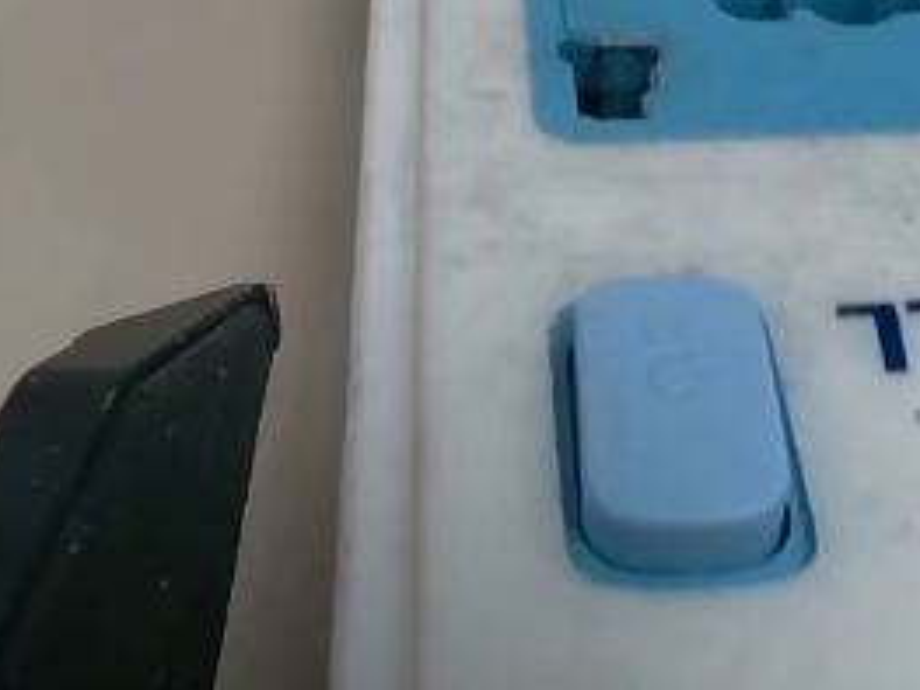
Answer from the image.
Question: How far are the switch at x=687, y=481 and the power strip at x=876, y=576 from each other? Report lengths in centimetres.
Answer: Somewhere around 1.1 cm.

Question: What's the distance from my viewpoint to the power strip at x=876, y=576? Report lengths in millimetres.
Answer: 72 mm.

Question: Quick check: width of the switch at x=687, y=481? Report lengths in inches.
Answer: Best guess: 0.4 in.

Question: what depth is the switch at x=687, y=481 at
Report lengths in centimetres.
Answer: 7.2 cm, roughly.

